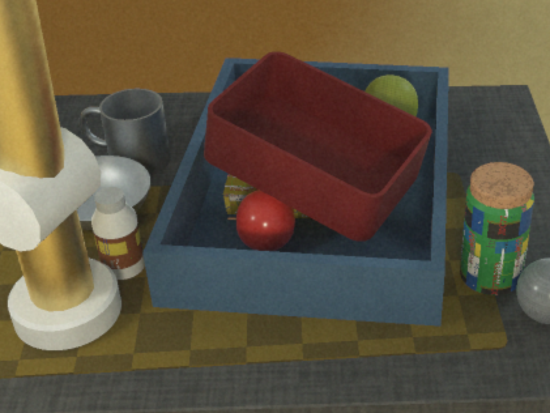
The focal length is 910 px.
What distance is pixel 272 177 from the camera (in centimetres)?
96.7

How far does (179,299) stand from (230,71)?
0.371m

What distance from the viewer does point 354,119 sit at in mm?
1049

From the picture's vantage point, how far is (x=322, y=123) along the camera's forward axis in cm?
107.4

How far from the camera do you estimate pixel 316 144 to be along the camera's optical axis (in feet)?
3.439

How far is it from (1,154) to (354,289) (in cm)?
35.4

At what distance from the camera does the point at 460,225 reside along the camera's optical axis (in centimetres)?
103.9

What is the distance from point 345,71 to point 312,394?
0.489 meters

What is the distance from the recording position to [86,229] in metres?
1.046

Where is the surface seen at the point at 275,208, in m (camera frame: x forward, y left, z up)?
(0.977, 0.000, -0.002)

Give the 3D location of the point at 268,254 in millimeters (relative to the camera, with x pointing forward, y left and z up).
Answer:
(906, 6, -47)

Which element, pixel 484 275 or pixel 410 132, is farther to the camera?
pixel 410 132

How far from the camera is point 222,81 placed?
1177mm

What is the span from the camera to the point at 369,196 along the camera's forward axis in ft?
2.979

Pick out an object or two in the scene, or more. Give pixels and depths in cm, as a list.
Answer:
- mug [133, 133]: 111.2 cm
- bottle [116, 233]: 96.2 cm

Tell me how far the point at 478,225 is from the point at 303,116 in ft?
0.920
